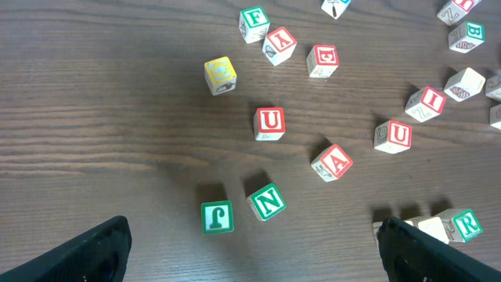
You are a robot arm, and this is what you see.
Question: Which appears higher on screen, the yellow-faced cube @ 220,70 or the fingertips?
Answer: The yellow-faced cube @ 220,70 is higher in the image.

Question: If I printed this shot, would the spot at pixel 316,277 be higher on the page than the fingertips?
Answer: No.

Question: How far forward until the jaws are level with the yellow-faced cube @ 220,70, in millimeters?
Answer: About 231 mm along the axis.

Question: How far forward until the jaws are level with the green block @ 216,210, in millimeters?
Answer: About 126 mm along the axis.

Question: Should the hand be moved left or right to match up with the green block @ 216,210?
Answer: I'd say left.

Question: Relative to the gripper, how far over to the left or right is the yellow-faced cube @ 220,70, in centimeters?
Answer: Something like 3.7 cm left.

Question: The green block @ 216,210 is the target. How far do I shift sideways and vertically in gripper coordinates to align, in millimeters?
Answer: It's 35 mm left and 100 mm down in the gripper's frame.

